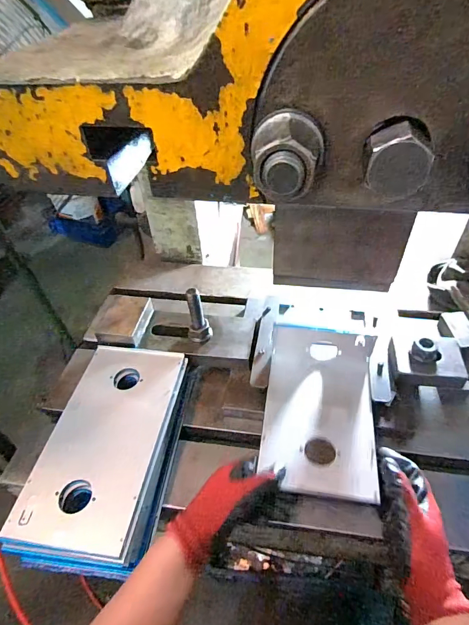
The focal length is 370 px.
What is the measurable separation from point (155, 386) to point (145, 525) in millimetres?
183

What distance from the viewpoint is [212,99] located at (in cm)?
19.3

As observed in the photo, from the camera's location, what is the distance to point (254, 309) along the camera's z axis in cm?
68.0

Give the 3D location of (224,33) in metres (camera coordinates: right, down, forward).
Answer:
(-0.004, -0.124, 0.174)

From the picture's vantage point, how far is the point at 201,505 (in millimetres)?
401

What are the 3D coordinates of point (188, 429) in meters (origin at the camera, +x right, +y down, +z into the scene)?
(-0.068, 0.176, 0.552)

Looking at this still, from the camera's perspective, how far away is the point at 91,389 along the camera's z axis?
1.821ft

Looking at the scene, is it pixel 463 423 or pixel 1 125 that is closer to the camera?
pixel 1 125

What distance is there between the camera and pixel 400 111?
0.597ft

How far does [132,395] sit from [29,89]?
0.417 metres

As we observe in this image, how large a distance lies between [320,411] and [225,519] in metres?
0.193

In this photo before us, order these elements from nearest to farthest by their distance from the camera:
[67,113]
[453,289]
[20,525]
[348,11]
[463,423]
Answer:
[348,11], [67,113], [20,525], [463,423], [453,289]

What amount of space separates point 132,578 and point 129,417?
19.7 cm

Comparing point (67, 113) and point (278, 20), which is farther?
point (67, 113)

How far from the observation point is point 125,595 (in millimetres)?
357

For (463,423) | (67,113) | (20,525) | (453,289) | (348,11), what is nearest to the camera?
(348,11)

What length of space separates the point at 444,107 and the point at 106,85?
0.544ft

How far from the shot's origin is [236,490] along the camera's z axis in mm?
413

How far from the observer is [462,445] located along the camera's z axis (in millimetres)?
520

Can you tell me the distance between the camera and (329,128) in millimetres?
194

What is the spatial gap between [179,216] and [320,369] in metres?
0.443

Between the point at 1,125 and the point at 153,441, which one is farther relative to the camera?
the point at 153,441

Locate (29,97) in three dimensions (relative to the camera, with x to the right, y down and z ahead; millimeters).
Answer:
(-109, -114, 209)
